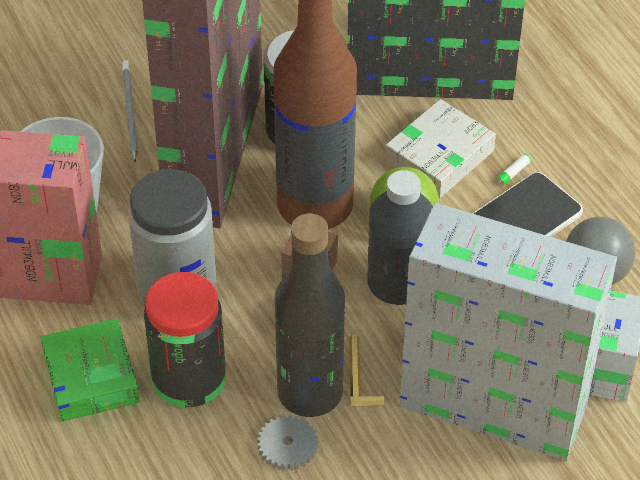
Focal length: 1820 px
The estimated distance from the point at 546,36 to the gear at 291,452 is 59 cm.
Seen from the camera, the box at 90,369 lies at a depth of 164 cm.
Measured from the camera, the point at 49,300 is 172 cm away.
